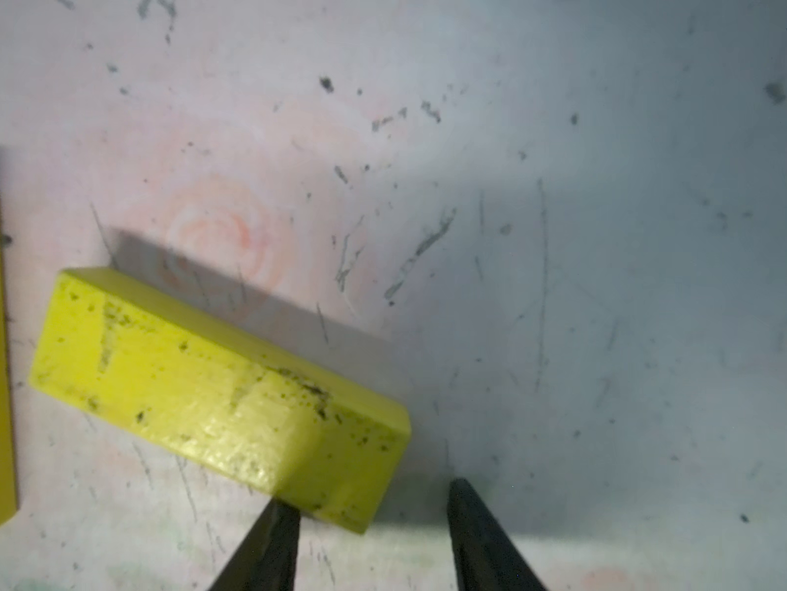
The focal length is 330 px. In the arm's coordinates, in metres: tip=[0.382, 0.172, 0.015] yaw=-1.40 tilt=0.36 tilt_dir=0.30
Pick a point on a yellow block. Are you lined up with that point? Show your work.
Yellow block: pixel (141, 360)
Going straight down, the gripper lands at: (366, 495)
Offset right in the picture ≈ -0.051 m
Offset up in the picture ≈ 0.040 m
Picture right, in the arm's axes = (cos(yaw), sin(yaw)) = (cos(-1.40), sin(-1.40)) = (0.170, -0.985)
Picture up, in the arm's axes = (-sin(yaw), cos(yaw)) = (0.985, 0.170)
Move = offset right × picture right + offset up × picture up = -0.051 × (0.170, -0.985) + 0.040 × (0.985, 0.170) = (0.031, 0.057) m
Target = tip + move = (0.382, 0.172) + (0.031, 0.057) = (0.413, 0.229) m
Length of the move = √(0.031² + 0.057²) = 0.065 m
Lined up (within 0.02 m)? 0.065 ≥ 0.02, so no
